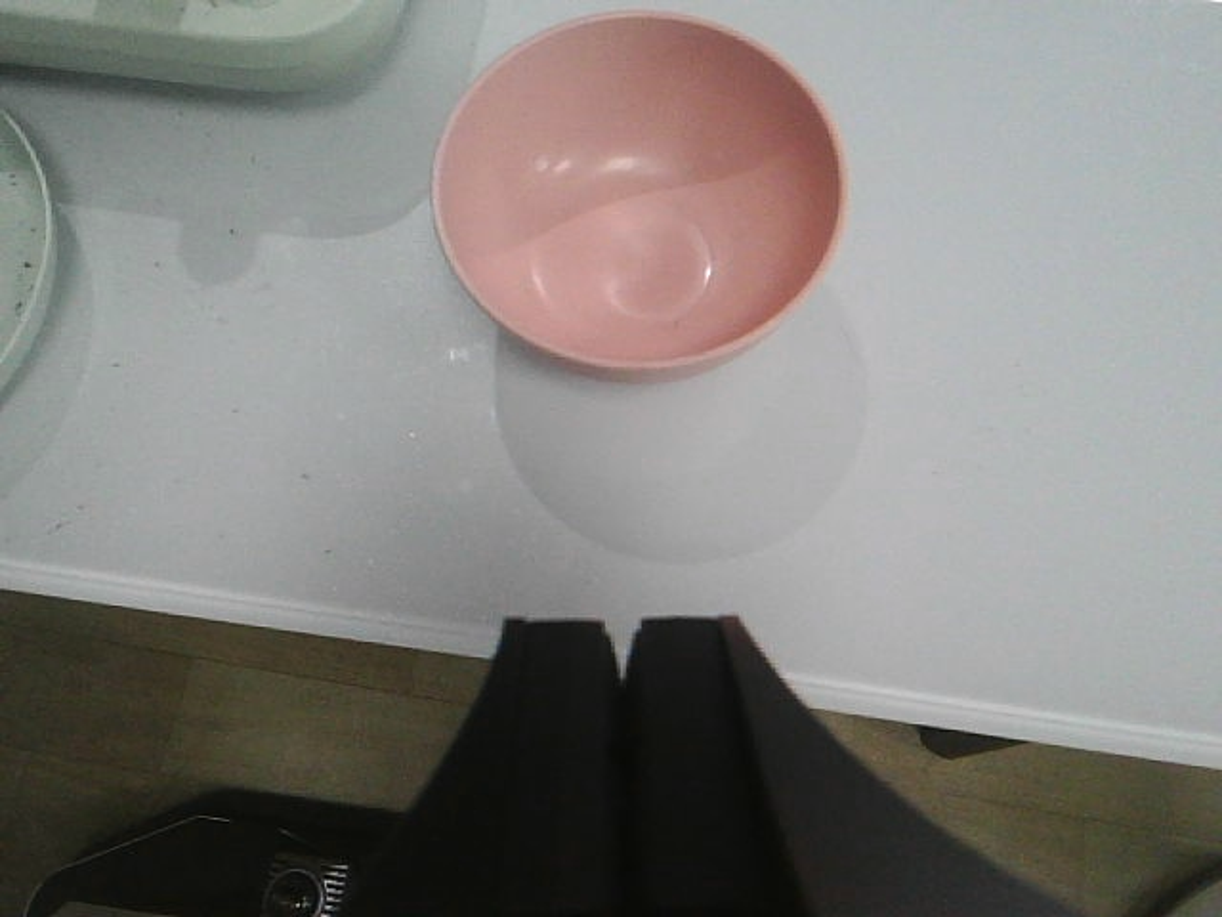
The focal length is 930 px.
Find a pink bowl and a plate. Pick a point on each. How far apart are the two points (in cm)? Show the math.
Pink bowl: pixel (638, 172), depth ≈ 36.3 cm
Plate: pixel (27, 230), depth ≈ 36.0 cm
Gap in the image plane ≈ 23.5 cm
Depth gap = 36.3 - 36.0 = 0.3 cm
Distance = √(gap in the image plane² + depth gap²) = √(23.5² + 0.3²) = 23.5 cm
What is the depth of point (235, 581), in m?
0.321
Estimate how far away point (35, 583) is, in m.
0.321
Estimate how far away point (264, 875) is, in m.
0.901
